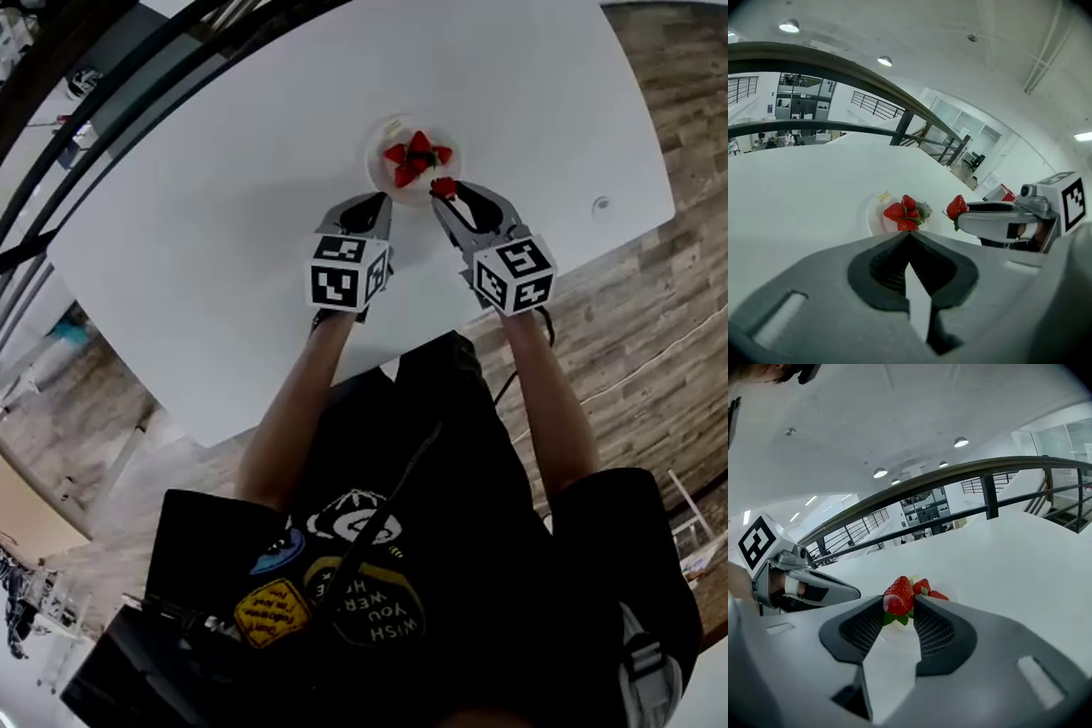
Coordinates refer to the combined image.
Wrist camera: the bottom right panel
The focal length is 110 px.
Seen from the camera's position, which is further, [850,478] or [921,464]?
[921,464]

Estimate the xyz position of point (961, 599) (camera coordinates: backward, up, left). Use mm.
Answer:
(-170, -93, -91)

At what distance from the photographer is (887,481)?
6022 mm

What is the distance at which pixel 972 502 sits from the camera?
583.2cm

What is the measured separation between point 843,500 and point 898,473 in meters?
3.42

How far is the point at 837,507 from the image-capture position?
15.913 feet

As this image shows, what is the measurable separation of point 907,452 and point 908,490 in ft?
17.21

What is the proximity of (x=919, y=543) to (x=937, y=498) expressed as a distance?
7.55 metres

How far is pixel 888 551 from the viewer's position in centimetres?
45.2

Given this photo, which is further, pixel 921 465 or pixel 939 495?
pixel 939 495

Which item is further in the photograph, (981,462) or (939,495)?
(939,495)

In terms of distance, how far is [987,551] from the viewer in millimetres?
247

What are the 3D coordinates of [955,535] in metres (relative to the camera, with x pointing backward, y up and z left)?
(-0.374, 0.037, -0.166)

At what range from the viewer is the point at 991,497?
1.473ft

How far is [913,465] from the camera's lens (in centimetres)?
507.9

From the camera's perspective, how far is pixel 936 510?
23.781ft

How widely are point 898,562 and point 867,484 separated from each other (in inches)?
255.00

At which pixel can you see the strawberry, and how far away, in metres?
(898, 593), 0.097 metres
